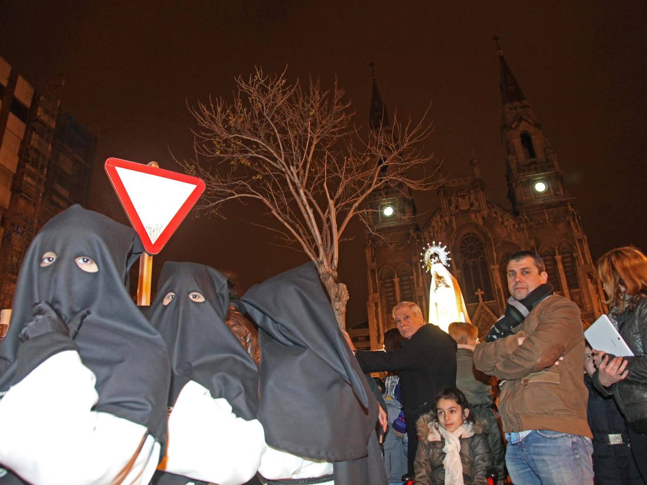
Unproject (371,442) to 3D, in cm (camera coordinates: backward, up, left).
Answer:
(-253, -109, -26)

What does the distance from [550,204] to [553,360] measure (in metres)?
37.4

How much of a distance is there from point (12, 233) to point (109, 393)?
94.8 ft

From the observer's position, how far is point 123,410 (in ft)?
4.64

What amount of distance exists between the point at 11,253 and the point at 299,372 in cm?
2657

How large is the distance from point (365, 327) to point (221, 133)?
37.7m

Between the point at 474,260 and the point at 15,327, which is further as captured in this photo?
the point at 474,260

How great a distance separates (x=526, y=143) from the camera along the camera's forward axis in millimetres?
40431

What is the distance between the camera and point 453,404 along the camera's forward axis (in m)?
4.04

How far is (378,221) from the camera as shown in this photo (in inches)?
1552

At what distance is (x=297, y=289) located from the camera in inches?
91.1

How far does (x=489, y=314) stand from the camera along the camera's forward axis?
33.8 meters

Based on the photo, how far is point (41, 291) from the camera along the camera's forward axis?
1.62 m

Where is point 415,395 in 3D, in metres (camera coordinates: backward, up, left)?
(-4.39, -1.46, -0.87)

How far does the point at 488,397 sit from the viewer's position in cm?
477

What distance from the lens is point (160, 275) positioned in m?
2.40

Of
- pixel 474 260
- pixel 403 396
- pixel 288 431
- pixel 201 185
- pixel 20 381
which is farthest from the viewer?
pixel 474 260

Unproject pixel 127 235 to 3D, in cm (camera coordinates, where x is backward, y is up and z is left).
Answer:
(-192, 3, 80)

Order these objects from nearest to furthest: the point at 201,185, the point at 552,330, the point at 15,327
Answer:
1. the point at 15,327
2. the point at 552,330
3. the point at 201,185

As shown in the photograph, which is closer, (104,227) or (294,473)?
(104,227)

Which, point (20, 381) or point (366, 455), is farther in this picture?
point (366, 455)

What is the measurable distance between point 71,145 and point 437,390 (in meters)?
36.9

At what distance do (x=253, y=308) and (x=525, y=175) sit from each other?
131 feet
